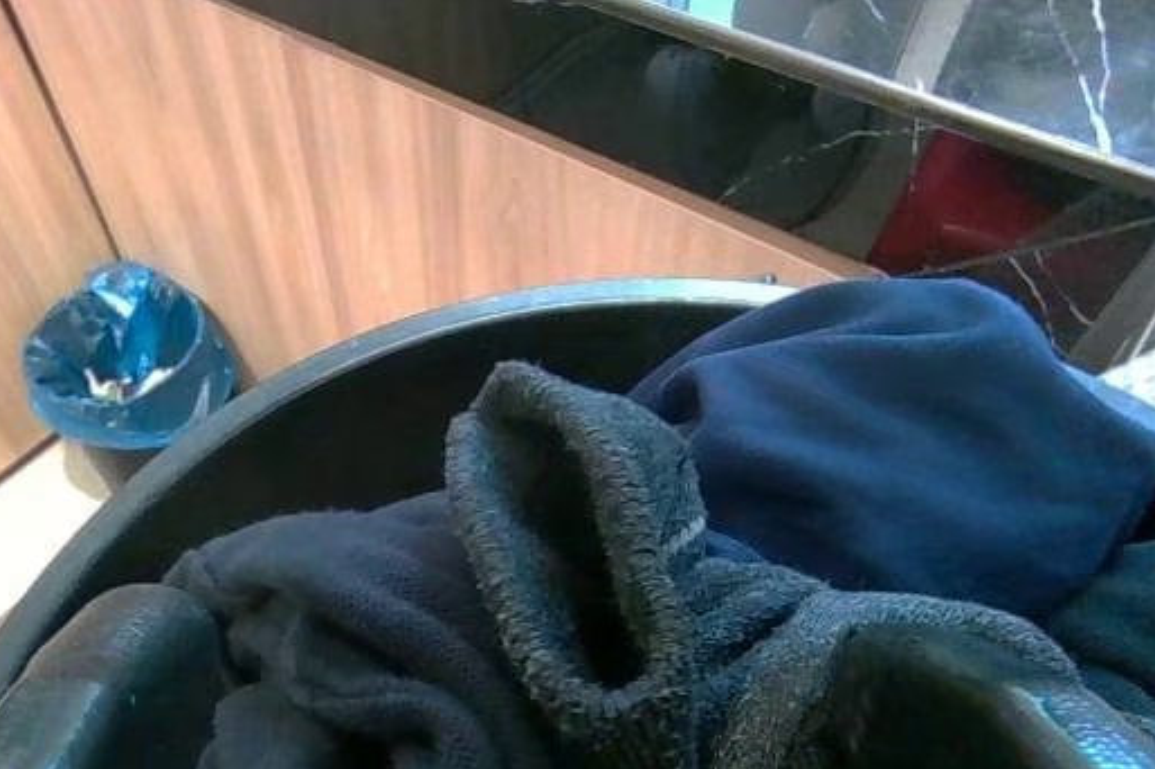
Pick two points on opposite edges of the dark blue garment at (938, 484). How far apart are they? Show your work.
True size ~ 8.4 cm
Edge pixels: (752, 310), (1060, 599)
Size in pixels = sqrt((1060 - 752)**2 + (599 - 310)**2) = 422 px
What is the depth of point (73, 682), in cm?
7.4
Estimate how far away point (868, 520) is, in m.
0.16
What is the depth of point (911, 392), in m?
0.17
